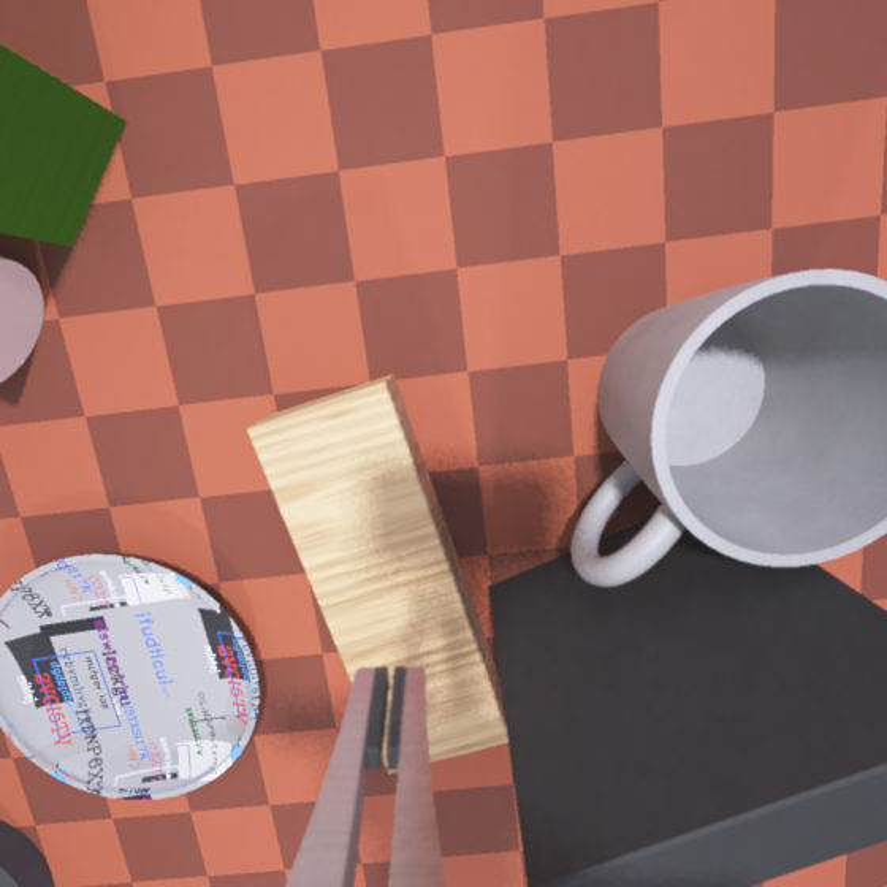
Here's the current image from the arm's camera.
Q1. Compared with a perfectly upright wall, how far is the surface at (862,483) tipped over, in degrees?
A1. ~3 degrees

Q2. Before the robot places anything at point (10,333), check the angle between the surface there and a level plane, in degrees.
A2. ~90 degrees

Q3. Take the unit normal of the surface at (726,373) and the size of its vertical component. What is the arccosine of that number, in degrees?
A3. ~0 degrees

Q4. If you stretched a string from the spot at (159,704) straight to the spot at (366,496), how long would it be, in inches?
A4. ~6 inches

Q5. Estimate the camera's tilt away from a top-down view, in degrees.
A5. ~13 degrees

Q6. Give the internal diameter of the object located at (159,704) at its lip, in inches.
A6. ~5 inches

